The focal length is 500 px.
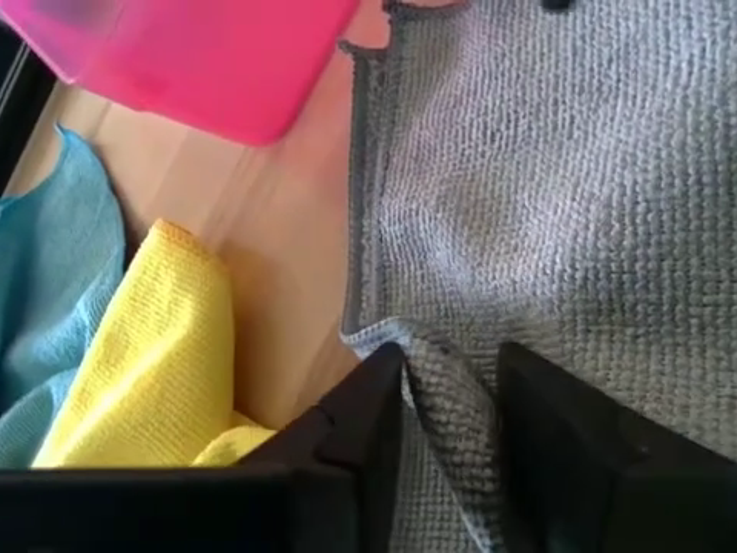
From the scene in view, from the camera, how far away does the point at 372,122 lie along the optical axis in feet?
0.515

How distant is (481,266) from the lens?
12.1cm

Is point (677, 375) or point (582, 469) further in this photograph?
point (677, 375)

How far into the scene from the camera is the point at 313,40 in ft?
0.570

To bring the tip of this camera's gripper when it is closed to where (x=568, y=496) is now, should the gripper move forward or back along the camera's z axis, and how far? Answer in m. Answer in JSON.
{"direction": "back", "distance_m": 0.040}

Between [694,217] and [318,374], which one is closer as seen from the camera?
[694,217]

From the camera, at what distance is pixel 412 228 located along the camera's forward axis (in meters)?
0.137

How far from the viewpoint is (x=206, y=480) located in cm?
3.5

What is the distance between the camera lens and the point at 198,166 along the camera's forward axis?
218 mm

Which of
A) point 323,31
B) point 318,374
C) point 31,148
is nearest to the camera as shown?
point 318,374

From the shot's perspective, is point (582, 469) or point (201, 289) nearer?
point (582, 469)

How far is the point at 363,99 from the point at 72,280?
0.183 meters

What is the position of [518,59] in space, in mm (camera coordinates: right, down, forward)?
(40, -59, 131)

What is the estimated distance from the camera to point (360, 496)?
0.057 meters

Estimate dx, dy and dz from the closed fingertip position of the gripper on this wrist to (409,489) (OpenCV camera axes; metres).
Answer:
(-0.010, 0.030, 0.008)

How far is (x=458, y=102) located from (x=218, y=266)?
0.298ft

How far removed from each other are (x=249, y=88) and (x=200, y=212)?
6.1 centimetres

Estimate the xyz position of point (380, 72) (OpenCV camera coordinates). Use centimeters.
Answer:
(0.4, -6.5, 15.9)

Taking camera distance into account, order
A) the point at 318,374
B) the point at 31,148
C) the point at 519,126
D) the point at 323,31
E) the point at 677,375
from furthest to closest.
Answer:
the point at 31,148 > the point at 323,31 > the point at 318,374 > the point at 519,126 > the point at 677,375

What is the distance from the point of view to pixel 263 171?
0.189m

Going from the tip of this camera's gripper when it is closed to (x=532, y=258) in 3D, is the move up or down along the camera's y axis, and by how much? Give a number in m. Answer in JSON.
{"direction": "up", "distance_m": 0.024}

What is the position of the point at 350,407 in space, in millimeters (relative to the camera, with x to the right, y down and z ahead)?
(-2, 19, 74)

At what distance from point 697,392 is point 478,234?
0.197 feet

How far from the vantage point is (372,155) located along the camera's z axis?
0.507 feet

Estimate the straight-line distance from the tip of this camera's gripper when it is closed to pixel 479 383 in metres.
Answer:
0.007

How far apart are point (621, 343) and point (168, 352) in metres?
0.122

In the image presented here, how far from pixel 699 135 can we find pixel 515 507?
8.4 cm
